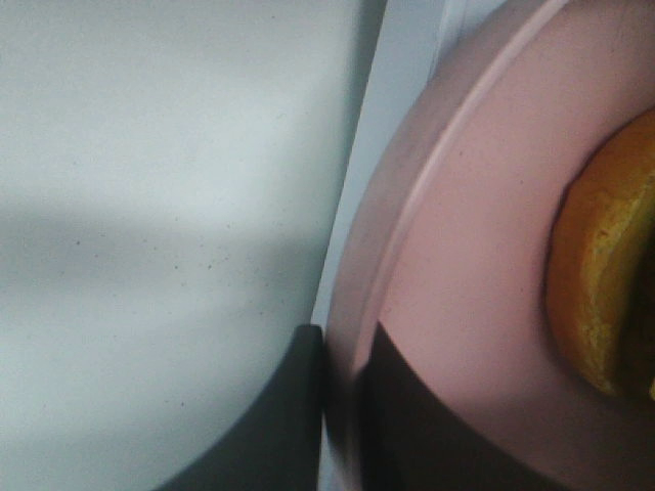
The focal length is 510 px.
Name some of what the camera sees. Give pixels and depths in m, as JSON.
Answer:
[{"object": "plate", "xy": [481, 205], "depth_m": 0.130}]

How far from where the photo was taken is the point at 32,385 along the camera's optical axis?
0.467 feet

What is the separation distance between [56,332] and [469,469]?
0.398 feet

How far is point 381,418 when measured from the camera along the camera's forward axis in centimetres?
8.0

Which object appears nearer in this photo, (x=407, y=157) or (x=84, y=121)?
(x=407, y=157)

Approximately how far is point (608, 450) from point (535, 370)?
3.9 centimetres

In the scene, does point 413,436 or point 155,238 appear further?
point 155,238

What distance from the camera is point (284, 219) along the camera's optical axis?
178 millimetres

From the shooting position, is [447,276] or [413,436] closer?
[413,436]

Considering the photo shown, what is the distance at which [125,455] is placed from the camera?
163mm

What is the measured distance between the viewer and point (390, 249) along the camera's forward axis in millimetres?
87

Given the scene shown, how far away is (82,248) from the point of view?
0.468 ft

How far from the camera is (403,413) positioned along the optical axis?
0.264ft

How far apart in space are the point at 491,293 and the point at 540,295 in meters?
0.020

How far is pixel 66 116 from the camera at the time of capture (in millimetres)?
133

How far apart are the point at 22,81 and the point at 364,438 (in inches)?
4.56

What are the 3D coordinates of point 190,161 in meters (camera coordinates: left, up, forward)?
(0.041, 0.020, 0.154)

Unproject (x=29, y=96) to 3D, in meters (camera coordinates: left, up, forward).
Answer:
(0.074, 0.032, 0.127)
